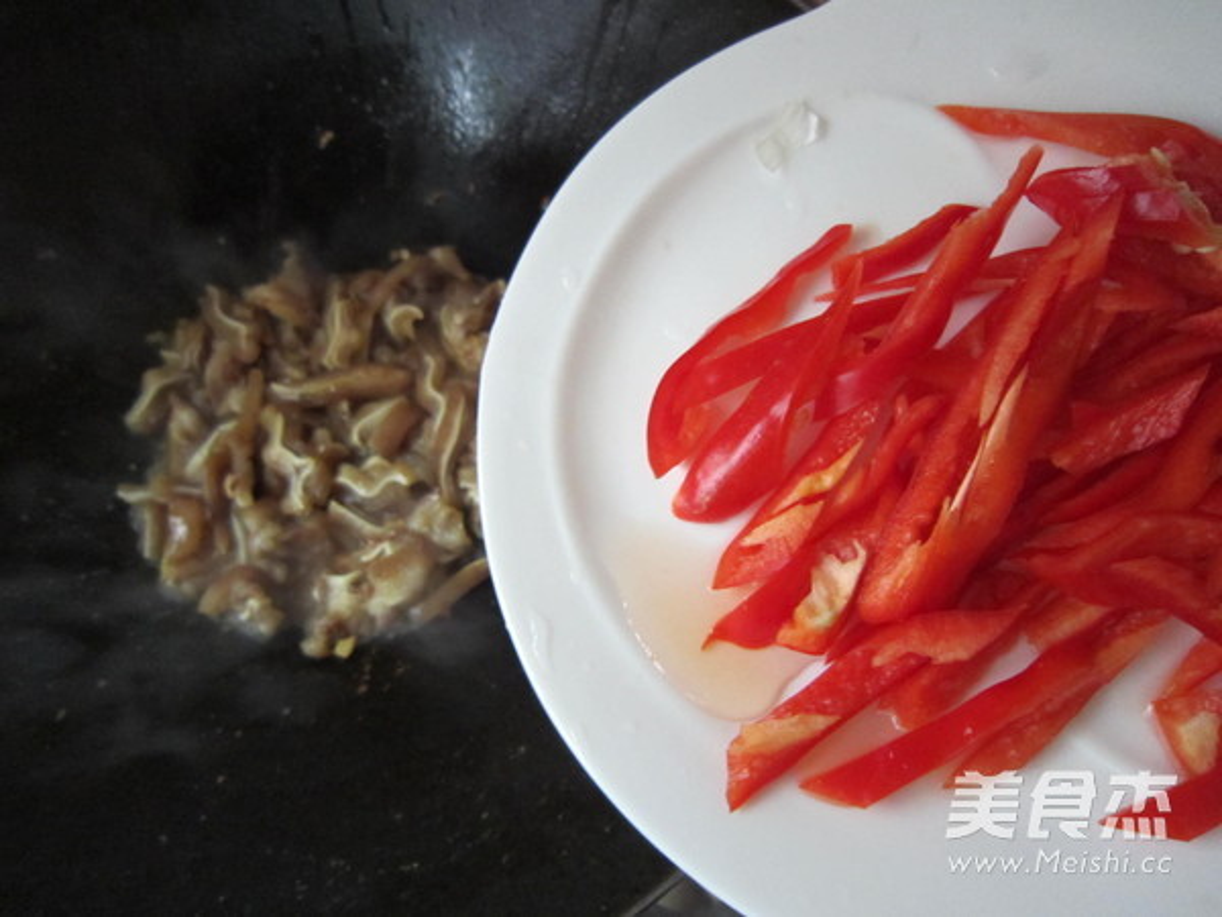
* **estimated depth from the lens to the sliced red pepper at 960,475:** 12 in
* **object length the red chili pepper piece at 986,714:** 3 in
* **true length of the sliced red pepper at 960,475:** 3 in
